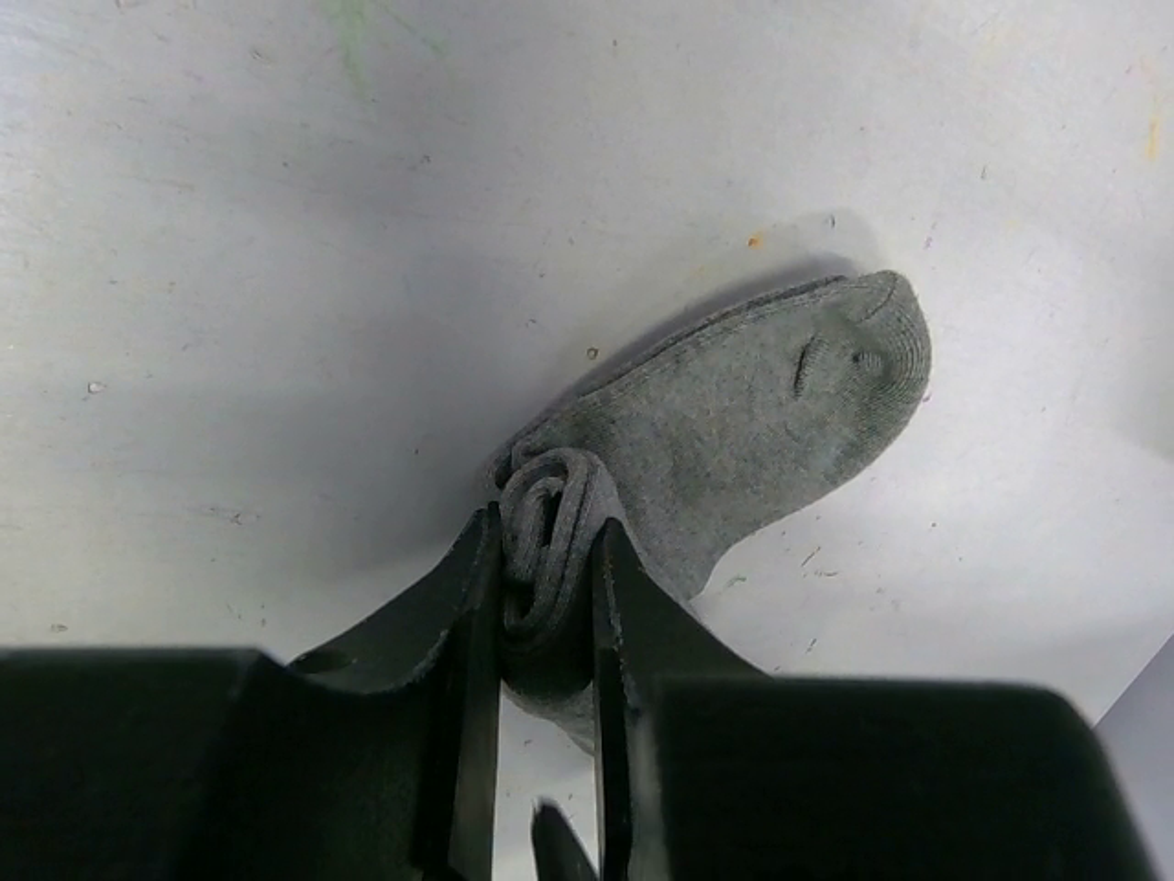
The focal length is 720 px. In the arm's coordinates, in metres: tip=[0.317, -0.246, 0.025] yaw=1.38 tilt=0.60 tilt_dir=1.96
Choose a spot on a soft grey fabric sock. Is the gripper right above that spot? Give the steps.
Soft grey fabric sock: pixel (764, 404)
Where the gripper would land: (522, 489)
Error right in the picture ~ 0.060 m
Error up in the picture ~ 0.012 m
Picture right, in the arm's axes = (cos(yaw), sin(yaw)) = (cos(1.38), sin(1.38)) = (0.190, 0.982)
Picture up, in the arm's axes = (-sin(yaw), cos(yaw)) = (-0.982, 0.190)
Move = error right * picture right + error up * picture up = 0.060 * (0.190, 0.982) + 0.012 * (-0.982, 0.190) = (0.000, 0.061) m
New position = tip + move = (0.317, -0.246) + (0.000, 0.061) = (0.317, -0.185) m
Length of the move = sqrt(0.000**2 + 0.061**2) = 0.061 m
Lined up (within 0.02 m)? 0.061 >= 0.02, so no
